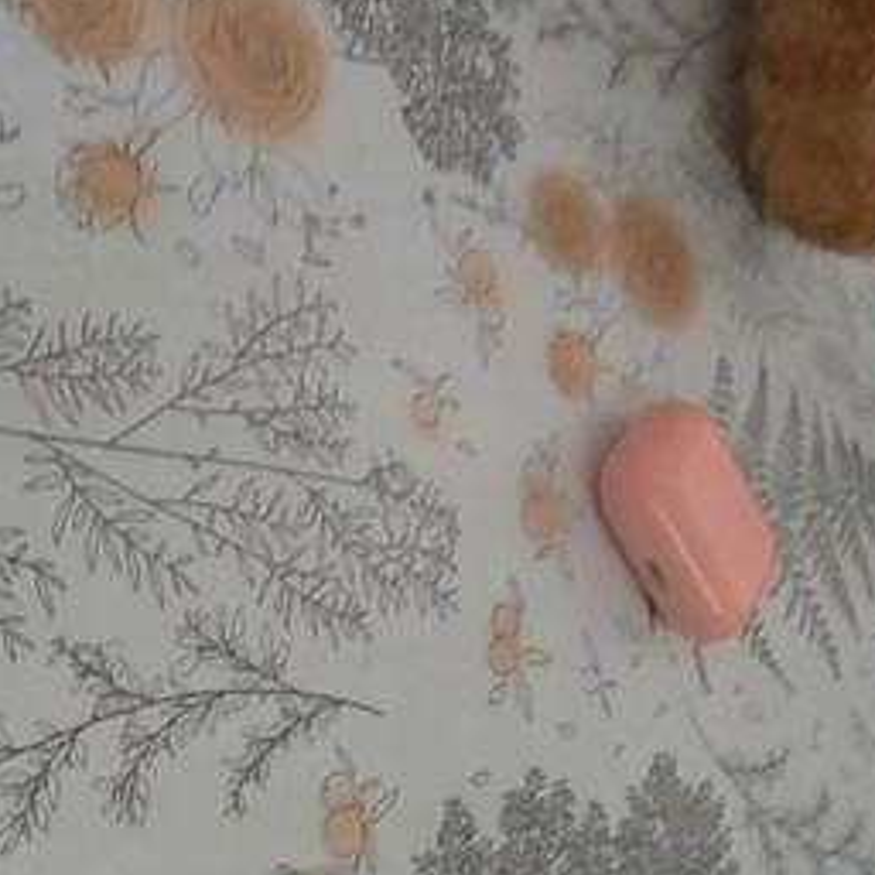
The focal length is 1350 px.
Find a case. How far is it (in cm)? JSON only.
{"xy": [685, 514], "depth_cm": 33.3}
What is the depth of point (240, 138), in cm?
28.4
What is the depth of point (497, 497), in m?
0.32
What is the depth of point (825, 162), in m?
0.39
